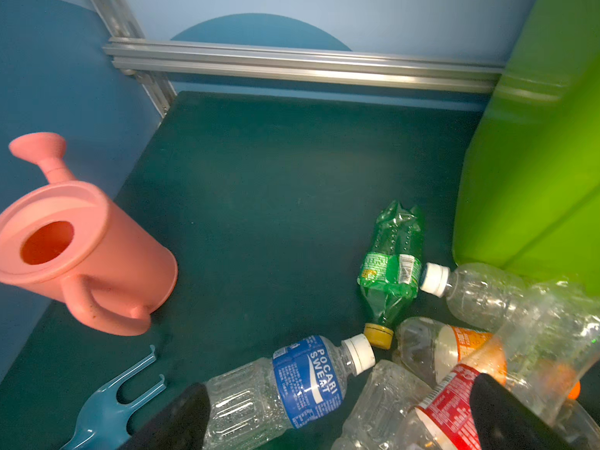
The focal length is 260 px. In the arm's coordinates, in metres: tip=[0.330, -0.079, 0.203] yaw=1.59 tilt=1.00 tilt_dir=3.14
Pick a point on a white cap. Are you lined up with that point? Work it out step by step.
White cap: pixel (357, 345)
Going straight down, the gripper lands at: (326, 401)
Gap right in the picture ≈ 0.028 m
Gap up in the picture ≈ 0.042 m
Picture right, in the arm's axes = (cos(yaw), sin(yaw)) = (cos(1.59), sin(1.59)) = (-0.019, 1.000)
Picture up, in the arm's axes = (-sin(yaw), cos(yaw)) = (-1.000, -0.019)
Move = gap right × picture right + gap up × picture up = 0.028 × (-0.019, 1.000) + 0.042 × (-1.000, -0.019) = (-0.043, 0.027) m
Target = tip + move = (0.330, -0.079) + (-0.043, 0.027) = (0.287, -0.052) m
Length of the move = √((-0.043)² + 0.027²) = 0.051 m
Lined up (within 0.02 m)? 0.051 ≥ 0.02, so no
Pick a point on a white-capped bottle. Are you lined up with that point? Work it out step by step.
White-capped bottle: pixel (267, 397)
Going straight down, the gripper lands at: (326, 401)
Gap right in the picture ≈ -0.049 m
Gap up in the picture ≈ 0.003 m
Picture right, in the arm's axes = (cos(yaw), sin(yaw)) = (cos(1.59), sin(1.59)) = (-0.019, 1.000)
Picture up, in the arm's axes = (-sin(yaw), cos(yaw)) = (-1.000, -0.019)
Move = gap right × picture right + gap up × picture up = -0.049 × (-0.019, 1.000) + 0.003 × (-1.000, -0.019) = (-0.002, -0.049) m
Target = tip + move = (0.330, -0.079) + (-0.002, -0.049) = (0.328, -0.128) m
Length of the move = √((-0.002)² + (-0.049)²) = 0.049 m
Lined up (within 0.02 m)? 0.049 ≥ 0.02, so no
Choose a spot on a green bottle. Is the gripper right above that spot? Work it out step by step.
Green bottle: pixel (390, 269)
Going straight down, the gripper lands at: (326, 401)
Gap right in the picture ≈ 0.069 m
Gap up in the picture ≈ 0.116 m
Picture right, in the arm's axes = (cos(yaw), sin(yaw)) = (cos(1.59), sin(1.59)) = (-0.019, 1.000)
Picture up, in the arm's axes = (-sin(yaw), cos(yaw)) = (-1.000, -0.019)
Move = gap right × picture right + gap up × picture up = 0.069 × (-0.019, 1.000) + 0.116 × (-1.000, -0.019) = (-0.117, 0.067) m
Target = tip + move = (0.330, -0.079) + (-0.117, 0.067) = (0.213, -0.012) m
Length of the move = √((-0.117)² + 0.067²) = 0.135 m
Lined up (within 0.02 m)? 0.135 ≥ 0.02, so no
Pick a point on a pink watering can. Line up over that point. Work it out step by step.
Pink watering can: pixel (123, 275)
Going straight down, the gripper lands at: (326, 401)
Gap right in the picture ≈ -0.194 m
Gap up in the picture ≈ 0.099 m
Picture right, in the arm's axes = (cos(yaw), sin(yaw)) = (cos(1.59), sin(1.59)) = (-0.019, 1.000)
Picture up, in the arm's axes = (-sin(yaw), cos(yaw)) = (-1.000, -0.019)
Move = gap right × picture right + gap up × picture up = -0.194 × (-0.019, 1.000) + 0.099 × (-1.000, -0.019) = (-0.095, -0.196) m
Target = tip + move = (0.330, -0.079) + (-0.095, -0.196) = (0.235, -0.275) m
Length of the move = √((-0.095)² + (-0.196)²) = 0.218 m
Lined up before the move (within 0.02 m)? 0.218 ≥ 0.02, so no
